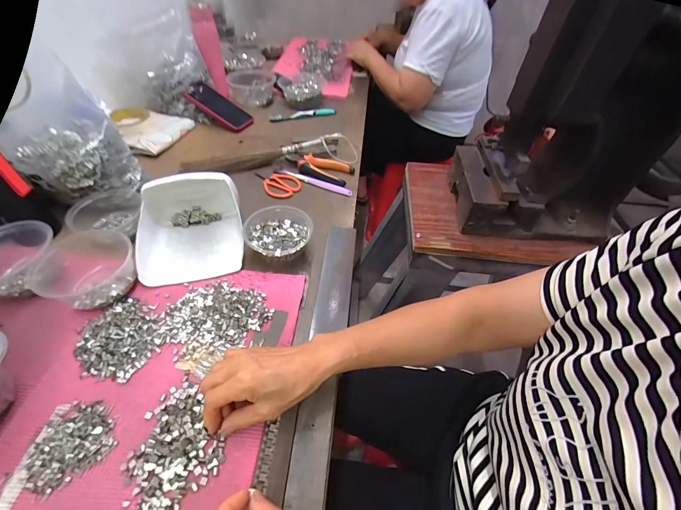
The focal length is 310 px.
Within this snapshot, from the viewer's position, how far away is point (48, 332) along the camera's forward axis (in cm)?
40.9

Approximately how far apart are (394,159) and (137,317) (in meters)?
1.19

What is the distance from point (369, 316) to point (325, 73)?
90.7 centimetres

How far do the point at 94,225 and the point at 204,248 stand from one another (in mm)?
194

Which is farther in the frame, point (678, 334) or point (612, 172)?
point (612, 172)

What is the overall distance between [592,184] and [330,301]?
51.1cm

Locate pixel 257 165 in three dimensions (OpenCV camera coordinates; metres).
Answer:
(-0.181, -0.196, 0.685)

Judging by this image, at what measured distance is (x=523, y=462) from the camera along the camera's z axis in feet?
0.94

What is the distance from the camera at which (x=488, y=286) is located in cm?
38.9

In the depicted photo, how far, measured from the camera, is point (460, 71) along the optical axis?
1.00 metres

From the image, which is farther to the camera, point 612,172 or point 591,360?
point 612,172

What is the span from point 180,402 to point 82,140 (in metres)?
0.45

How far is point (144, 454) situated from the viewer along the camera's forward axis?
314 millimetres

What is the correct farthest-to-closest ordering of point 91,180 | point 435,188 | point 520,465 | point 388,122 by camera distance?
1. point 388,122
2. point 435,188
3. point 91,180
4. point 520,465

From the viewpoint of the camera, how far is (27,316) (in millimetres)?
422

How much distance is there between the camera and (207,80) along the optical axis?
839 mm

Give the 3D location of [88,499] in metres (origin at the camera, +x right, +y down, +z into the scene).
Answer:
(-0.236, 0.229, 0.294)

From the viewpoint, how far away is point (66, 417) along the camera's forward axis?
336mm

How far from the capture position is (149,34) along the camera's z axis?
725 millimetres

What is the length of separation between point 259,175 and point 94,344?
1.386 ft

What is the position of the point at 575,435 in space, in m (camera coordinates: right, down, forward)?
(0.189, 0.145, 0.253)

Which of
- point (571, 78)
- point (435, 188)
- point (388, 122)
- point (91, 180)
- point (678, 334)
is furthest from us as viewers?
point (388, 122)

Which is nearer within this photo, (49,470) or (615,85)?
(49,470)
